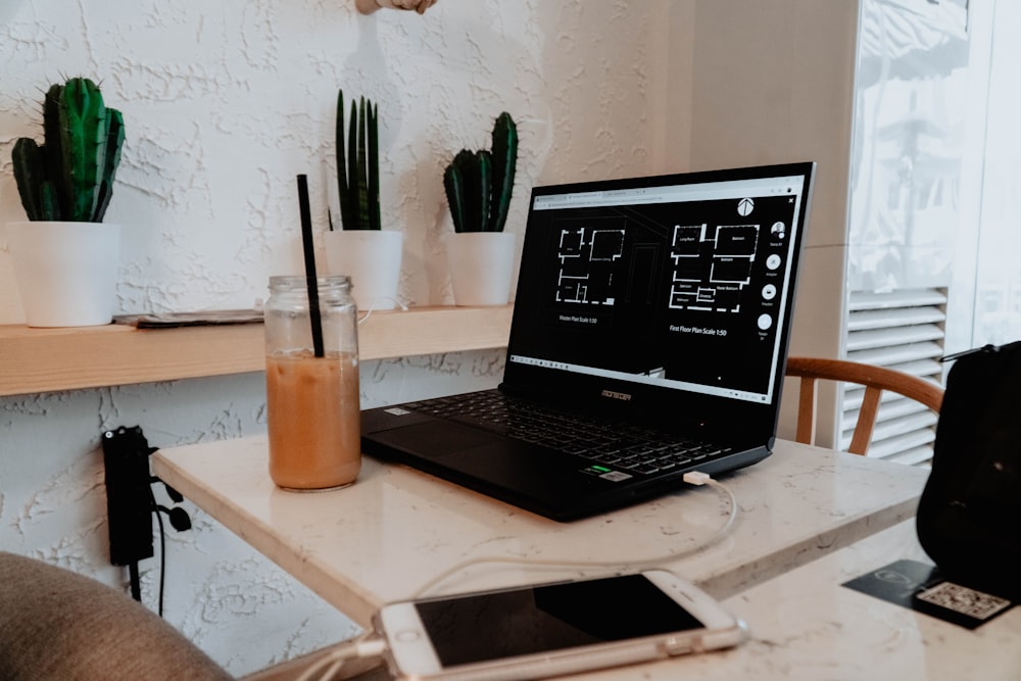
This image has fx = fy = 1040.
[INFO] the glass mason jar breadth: 6.5cm
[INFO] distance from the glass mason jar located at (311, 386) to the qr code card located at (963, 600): 43.6cm
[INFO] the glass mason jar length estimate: 15.1cm
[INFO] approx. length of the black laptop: 38.7cm
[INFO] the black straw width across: 0.6cm
